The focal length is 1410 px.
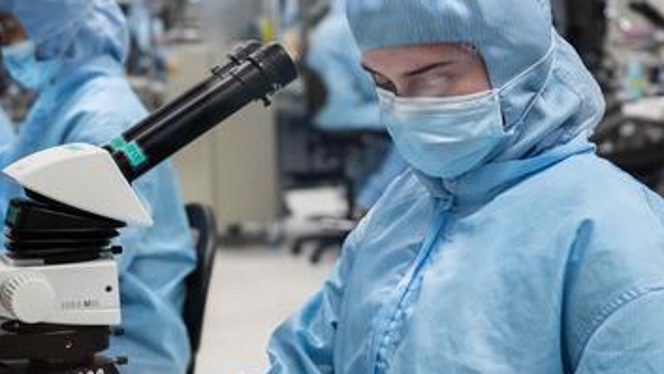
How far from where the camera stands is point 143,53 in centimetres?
632

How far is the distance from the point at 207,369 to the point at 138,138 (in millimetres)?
3557

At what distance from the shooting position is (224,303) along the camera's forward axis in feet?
20.0

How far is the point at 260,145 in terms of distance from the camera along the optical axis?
6.99 m

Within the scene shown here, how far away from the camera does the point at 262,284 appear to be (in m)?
6.45

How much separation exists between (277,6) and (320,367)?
589 cm

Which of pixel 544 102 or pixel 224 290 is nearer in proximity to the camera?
pixel 544 102

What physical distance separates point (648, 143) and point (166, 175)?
3.37 metres

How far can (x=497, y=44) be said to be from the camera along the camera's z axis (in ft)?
4.70

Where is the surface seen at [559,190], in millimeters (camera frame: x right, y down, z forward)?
(231, 4, 1432)

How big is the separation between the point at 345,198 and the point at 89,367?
19.2 ft

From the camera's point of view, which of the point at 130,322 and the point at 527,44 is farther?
the point at 130,322

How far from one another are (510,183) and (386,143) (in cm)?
521

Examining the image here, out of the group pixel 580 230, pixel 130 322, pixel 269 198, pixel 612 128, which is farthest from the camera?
pixel 269 198

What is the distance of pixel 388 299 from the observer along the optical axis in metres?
1.51

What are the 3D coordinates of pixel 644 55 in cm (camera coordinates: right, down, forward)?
(135, -57, 609)

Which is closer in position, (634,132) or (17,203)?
(17,203)

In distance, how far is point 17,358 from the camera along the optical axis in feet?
4.79

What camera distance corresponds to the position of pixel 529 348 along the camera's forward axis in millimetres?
1392

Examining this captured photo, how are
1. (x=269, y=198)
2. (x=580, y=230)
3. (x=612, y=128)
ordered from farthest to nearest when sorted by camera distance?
(x=269, y=198) > (x=612, y=128) > (x=580, y=230)

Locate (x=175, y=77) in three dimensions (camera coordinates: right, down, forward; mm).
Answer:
(-748, -523, 6755)

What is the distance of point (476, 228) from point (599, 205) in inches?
5.4

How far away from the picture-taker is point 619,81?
6.22 metres
